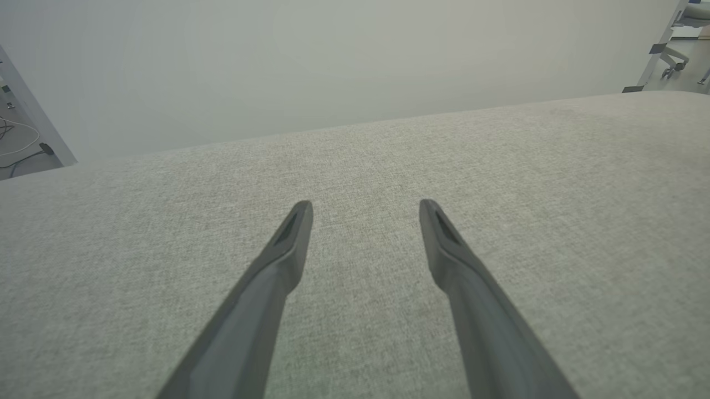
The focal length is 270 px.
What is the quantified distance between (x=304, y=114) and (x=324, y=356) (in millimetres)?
448

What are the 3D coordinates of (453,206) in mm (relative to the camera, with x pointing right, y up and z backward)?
(58, -10, -159)

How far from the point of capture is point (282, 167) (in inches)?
8.09

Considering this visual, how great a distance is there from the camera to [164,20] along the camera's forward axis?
0.373 metres

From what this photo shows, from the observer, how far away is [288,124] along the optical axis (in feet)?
1.627

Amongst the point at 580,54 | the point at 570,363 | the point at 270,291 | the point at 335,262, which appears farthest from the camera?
the point at 580,54

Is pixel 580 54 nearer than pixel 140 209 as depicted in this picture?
No

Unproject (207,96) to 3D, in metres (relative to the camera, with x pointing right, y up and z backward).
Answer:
(-0.246, 0.155, -0.445)

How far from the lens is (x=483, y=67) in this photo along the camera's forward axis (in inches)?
19.66

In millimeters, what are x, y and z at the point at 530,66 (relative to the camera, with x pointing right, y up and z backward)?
(338, 239, -517)

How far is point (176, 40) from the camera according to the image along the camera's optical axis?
39.1 centimetres

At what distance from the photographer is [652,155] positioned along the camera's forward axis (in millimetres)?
203

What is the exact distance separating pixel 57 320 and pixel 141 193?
0.095 metres

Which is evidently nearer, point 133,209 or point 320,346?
point 320,346

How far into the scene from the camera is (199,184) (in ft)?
0.624

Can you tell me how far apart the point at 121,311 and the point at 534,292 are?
178 mm

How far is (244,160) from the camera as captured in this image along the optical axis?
221 mm

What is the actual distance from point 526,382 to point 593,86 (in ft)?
2.499

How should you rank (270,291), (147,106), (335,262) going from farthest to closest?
(147,106), (335,262), (270,291)

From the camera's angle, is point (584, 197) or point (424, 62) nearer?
point (584, 197)

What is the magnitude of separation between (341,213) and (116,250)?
0.405 ft

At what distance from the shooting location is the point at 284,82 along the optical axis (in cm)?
45.3
